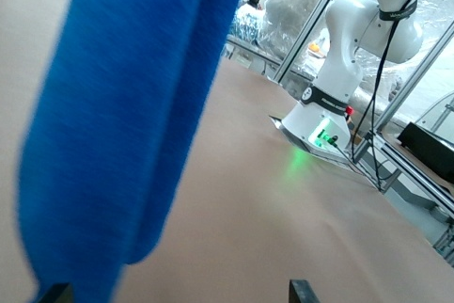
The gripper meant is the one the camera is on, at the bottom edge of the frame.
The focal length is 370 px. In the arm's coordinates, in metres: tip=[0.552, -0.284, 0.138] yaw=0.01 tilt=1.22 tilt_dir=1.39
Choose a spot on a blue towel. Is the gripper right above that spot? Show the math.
Blue towel: at (129, 80)
Going straight down, the gripper lands: below the picture
Gap right in the picture ≈ -0.057 m
Gap up in the picture ≈ 0.019 m
Picture right, in the arm's axes = (cos(yaw), sin(yaw)) = (cos(0.01), sin(0.01)) = (1.000, 0.010)
Picture up, in the arm's axes = (-sin(yaw), cos(yaw)) = (-0.010, 1.000)
Move = gap right · picture right + gap up · picture up = -0.057 · (1.000, 0.010) + 0.019 · (-0.010, 1.000) = (-0.057, 0.018) m
New position = tip + move = (0.552, -0.284) + (-0.057, 0.018) = (0.495, -0.266) m
Distance to move = √((-0.057)² + 0.018²) = 0.060 m
Lined up (within 0.02 m)? 0.060 ≥ 0.02, so no
